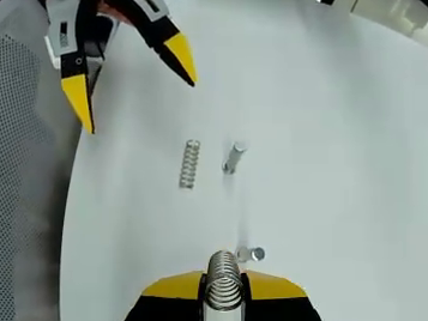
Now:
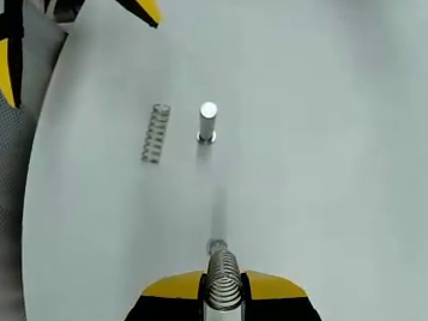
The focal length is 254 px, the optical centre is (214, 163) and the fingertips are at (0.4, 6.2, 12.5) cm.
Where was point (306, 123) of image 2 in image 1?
[306, 155]
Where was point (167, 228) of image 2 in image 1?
[201, 241]
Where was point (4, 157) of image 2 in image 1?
[43, 182]
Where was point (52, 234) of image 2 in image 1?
[95, 251]
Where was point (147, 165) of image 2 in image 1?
[184, 190]
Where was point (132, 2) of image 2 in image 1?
[176, 63]
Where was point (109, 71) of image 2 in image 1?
[144, 108]
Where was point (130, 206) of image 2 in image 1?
[170, 224]
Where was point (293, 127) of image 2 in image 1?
[296, 158]
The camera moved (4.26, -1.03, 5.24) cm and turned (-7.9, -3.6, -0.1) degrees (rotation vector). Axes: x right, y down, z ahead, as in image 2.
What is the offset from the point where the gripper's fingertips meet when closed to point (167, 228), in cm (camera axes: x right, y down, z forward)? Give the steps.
In image 1: (201, 241)
Lens distortion: small
Corrected for the turn = (201, 241) rotated by (7.9, 3.6, 0.1) degrees = (217, 204)
Shift in x = 217 − 167 = 50 px
Pixels from centre = 217 − 214 = 3 px
Depth = (focal length × move right − pixels from centre × move ahead) ÷ shift = (254 × 4.26 − 3 × 5.24) ÷ 50 = (1082.04 − 15.72) ÷ 50 = 1066.32 ÷ 50 = 21.3 cm
Right of the camera ≈ -4.1 cm
Down from the camera ≈ 5.6 cm
From the fingertips = (right, down, depth) − fingertips = (-4.1, 5.6, 21.3) − (0.4, 6.2, 12.5) = (-4.5, -0.6, 8.8) cm
Between the fingers? no
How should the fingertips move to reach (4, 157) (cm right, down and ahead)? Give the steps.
In image 1: (43, 182)
Lens distortion: too large to triangulate
Depth by eye ≈ 20.0 cm
Right of the camera ≈ -22.3 cm
Down from the camera ≈ -0.7 cm
From the fingertips = (right, down, depth) − fingertips = (-22.3, -0.7, 20.0) − (0.4, 6.2, 12.5) = (-22.7, -6.9, 7.5) cm
Between the fingers? no
